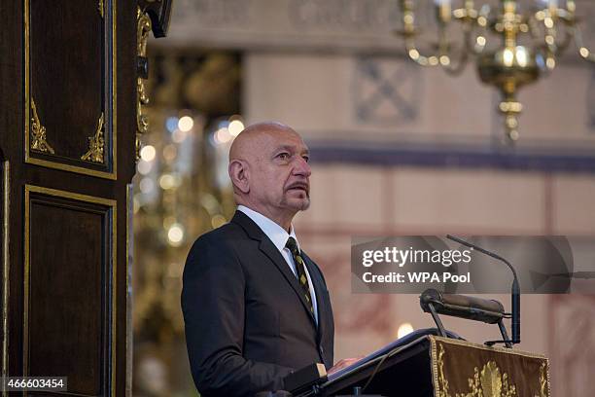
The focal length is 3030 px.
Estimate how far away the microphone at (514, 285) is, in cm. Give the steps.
Edges: (453, 235), (519, 343)
Actual span across the line of sight ≈ 33.8 cm
Span in the image = √((519 - 453)² + (343 - 235)²) = 127 px
Distance = focal length · actual span / span in the image = 3030 · 33.8 / 127 = 806.4 cm
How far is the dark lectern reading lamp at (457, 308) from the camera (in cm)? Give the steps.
Edges: (419, 298), (504, 314)
Actual span across the line of sight ≈ 22.2 cm
Span in the image = √((504 - 419)² + (314 - 298)²) = 86 px
Distance = focal length · actual span / span in the image = 3030 · 22.2 / 86 = 782.2 cm
